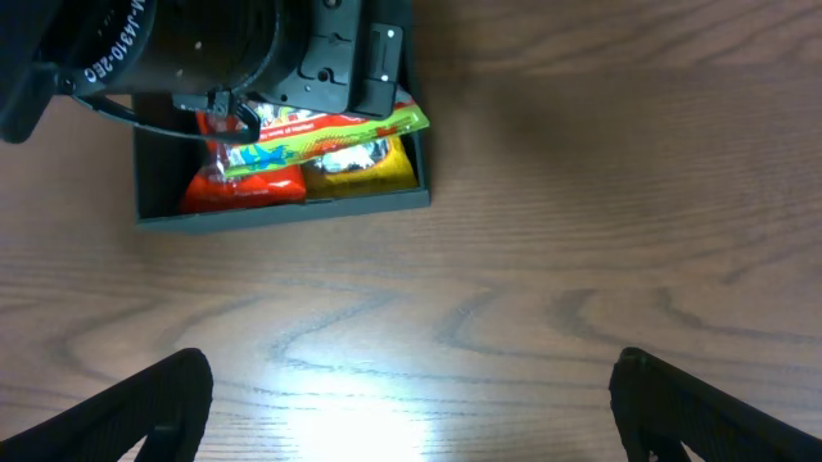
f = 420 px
### my fingertips and the box at (x=170, y=155): how far apart? Answer in m. A rough figure will do.
0.30 m

